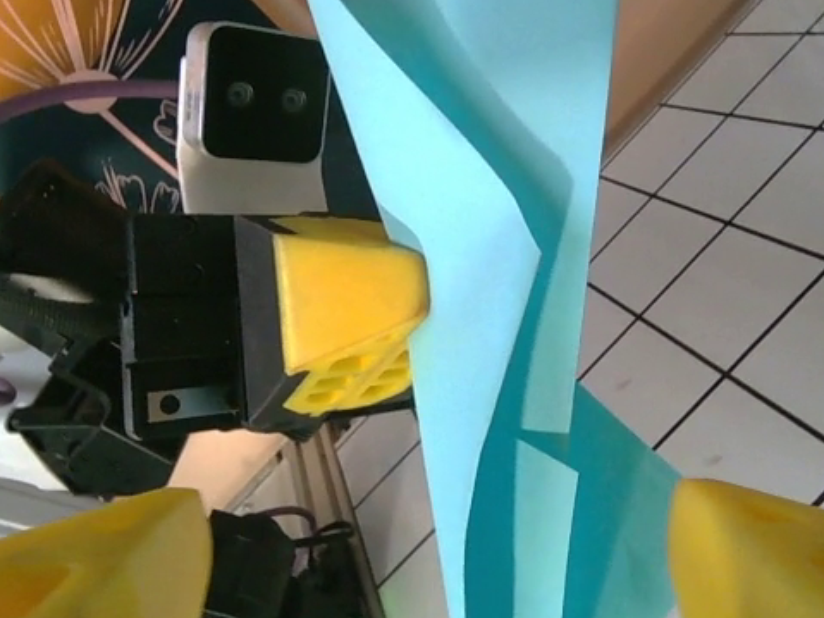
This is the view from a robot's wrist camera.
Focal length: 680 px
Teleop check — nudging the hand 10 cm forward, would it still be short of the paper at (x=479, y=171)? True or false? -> false
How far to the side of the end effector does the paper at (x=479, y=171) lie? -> 0.9 cm right
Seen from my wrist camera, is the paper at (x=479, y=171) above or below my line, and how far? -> 3.0 cm up
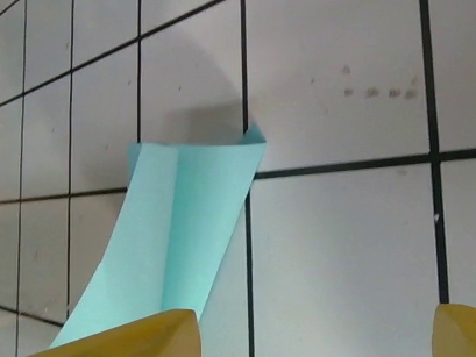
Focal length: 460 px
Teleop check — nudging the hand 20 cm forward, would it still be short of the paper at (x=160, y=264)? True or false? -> false
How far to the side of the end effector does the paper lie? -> 8.2 cm left
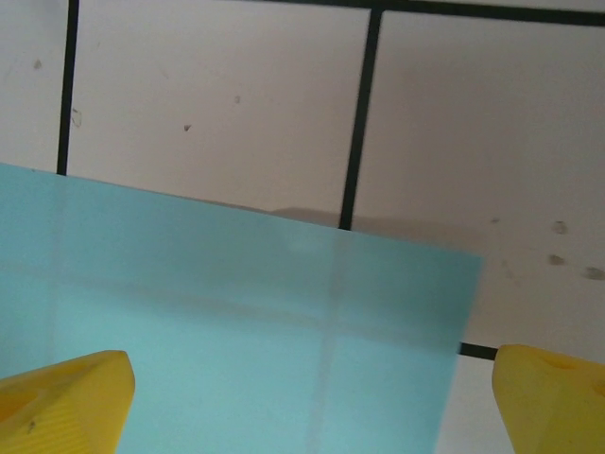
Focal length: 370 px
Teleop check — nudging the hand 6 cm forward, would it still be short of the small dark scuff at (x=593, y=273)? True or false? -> false
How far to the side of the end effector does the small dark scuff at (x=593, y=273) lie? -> 8.4 cm right
